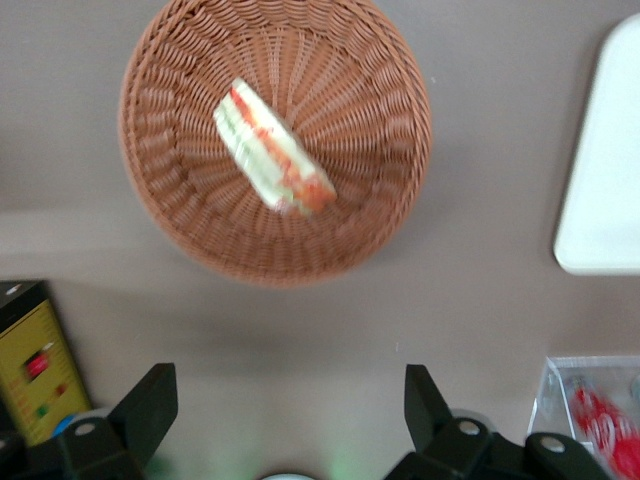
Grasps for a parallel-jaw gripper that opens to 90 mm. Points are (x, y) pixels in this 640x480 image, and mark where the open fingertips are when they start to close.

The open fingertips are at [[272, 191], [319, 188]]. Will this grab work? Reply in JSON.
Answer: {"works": false, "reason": "too_narrow"}

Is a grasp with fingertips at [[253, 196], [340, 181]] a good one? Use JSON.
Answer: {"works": true}

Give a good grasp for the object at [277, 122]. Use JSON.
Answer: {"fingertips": [[255, 196], [302, 133]]}

